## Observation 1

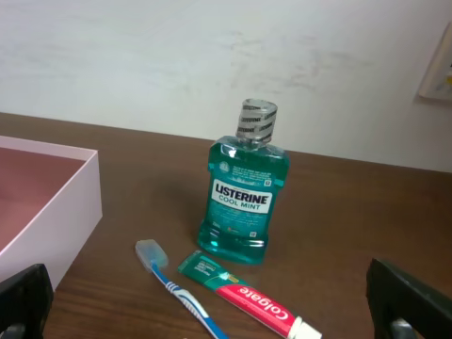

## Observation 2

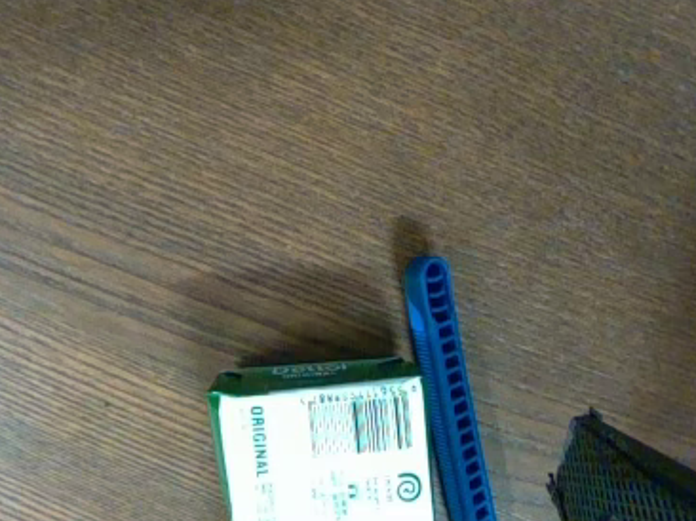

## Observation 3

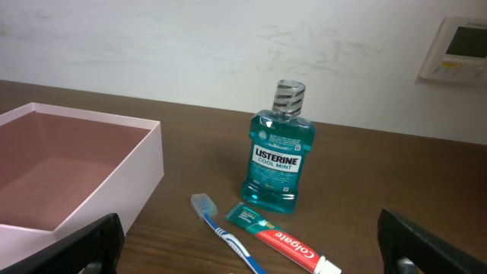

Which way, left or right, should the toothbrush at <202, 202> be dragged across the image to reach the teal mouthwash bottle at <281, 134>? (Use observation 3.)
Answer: right
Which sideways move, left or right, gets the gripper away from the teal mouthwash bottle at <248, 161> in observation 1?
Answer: left
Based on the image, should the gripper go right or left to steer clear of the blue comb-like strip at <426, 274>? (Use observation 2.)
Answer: left
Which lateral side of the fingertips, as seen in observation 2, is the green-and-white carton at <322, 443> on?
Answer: right
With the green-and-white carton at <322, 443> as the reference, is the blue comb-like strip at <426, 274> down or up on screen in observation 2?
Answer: up
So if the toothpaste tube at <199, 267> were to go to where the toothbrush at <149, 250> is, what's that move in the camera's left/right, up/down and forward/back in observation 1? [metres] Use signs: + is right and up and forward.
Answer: -0.054, +0.013, +0.016
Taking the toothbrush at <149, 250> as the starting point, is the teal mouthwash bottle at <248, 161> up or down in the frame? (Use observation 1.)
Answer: up
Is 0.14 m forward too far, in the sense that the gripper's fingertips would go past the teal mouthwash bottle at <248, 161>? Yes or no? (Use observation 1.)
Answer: No
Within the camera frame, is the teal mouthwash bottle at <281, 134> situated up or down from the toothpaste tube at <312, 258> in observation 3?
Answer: up
